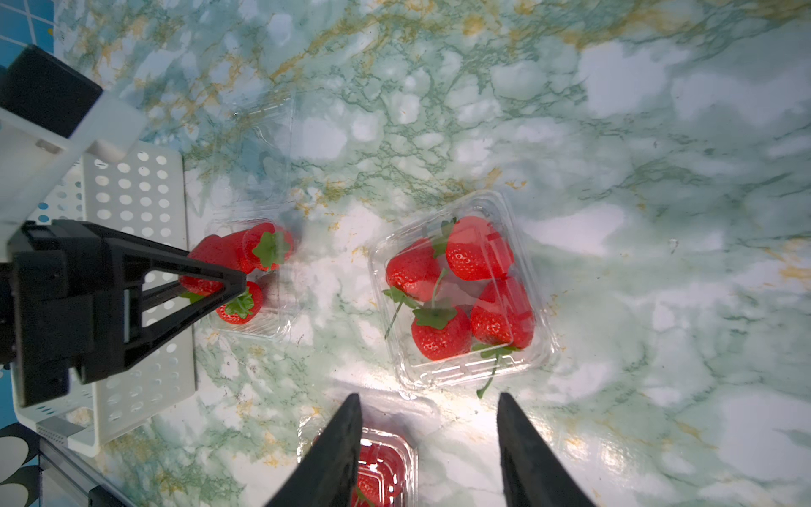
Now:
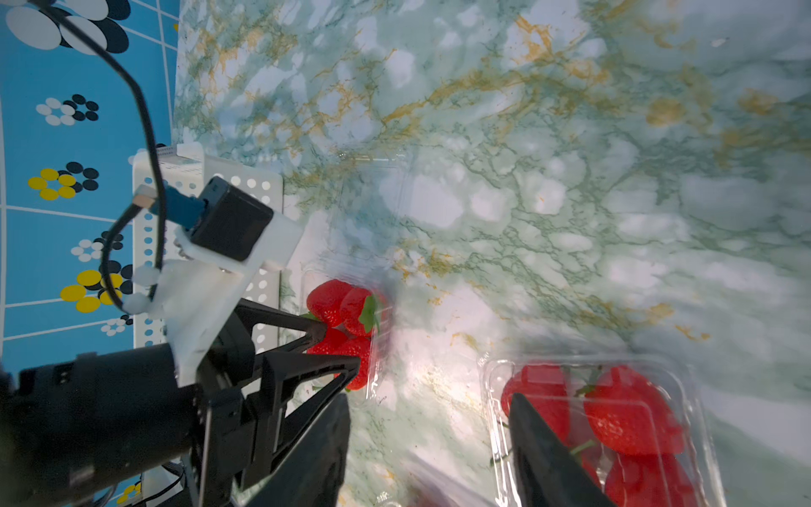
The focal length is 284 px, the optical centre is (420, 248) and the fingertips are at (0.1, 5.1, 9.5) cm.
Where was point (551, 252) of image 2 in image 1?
[416, 152]
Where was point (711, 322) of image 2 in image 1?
[525, 171]
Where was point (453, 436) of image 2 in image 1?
[364, 345]
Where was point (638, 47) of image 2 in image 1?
out of view
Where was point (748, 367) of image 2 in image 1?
[551, 197]
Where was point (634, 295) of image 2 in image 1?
[476, 168]
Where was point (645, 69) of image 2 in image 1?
out of view
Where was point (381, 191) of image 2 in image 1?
[276, 141]
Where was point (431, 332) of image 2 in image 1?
[335, 256]
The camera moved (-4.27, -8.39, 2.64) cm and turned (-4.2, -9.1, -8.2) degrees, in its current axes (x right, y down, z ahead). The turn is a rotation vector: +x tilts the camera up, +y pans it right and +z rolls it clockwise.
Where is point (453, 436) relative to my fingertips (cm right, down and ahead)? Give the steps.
Same point in image 1: (364, 345)
Lens distortion: small
Without the rotation = (364, 345) rotated by (4.2, 9.1, 8.2) degrees = (399, 315)
Parallax in y = 315 − 436 = -121 px
Pixels from centre = 315 − 248 = 67 px
Depth = (focal length × move down − pixels from centre × move ahead) ÷ parallax = (284 × (-8.39) − 67 × 2.64) ÷ (-121) = (-2382.76 − 176.88) ÷ (-121) = -2559.64 ÷ (-121) = 21.2 cm
Right of the camera ≈ 2.4 cm
Down from the camera ≈ 13.1 cm
From the fingertips = (right, down, depth) − fingertips = (2.4, 13.1, 21.2) − (0.1, 5.1, 9.5) = (2.3, 8.0, 11.7) cm
Would the fingertips close on that exact spot? no
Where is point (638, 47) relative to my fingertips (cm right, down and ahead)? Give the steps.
Same point in image 1: out of view, so can't triangulate
Depth ≈ 15.8 cm
Right of the camera ≈ 12.1 cm
Down from the camera ≈ -10.5 cm
From the fingertips = (right, down, depth) − fingertips = (12.1, -10.5, 15.8) − (0.1, 5.1, 9.5) = (12.0, -15.6, 6.3) cm
Would the fingertips close on that exact spot? no
